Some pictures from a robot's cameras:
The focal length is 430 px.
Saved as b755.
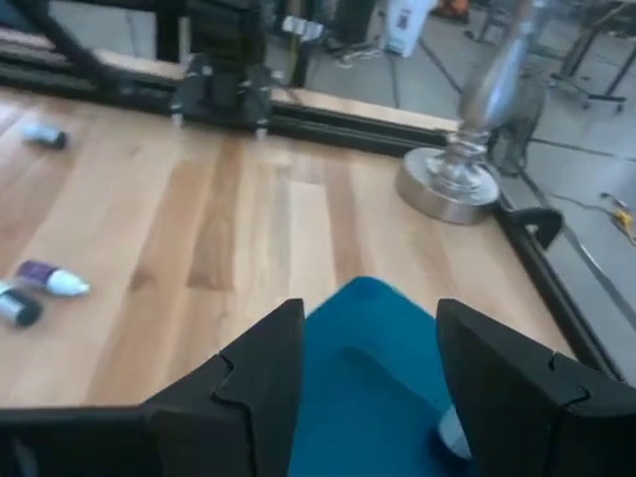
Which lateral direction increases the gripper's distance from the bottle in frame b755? right
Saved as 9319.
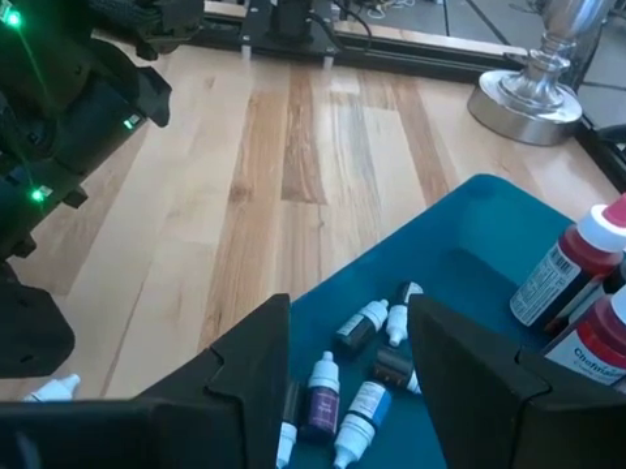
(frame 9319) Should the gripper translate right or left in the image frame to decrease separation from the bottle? right
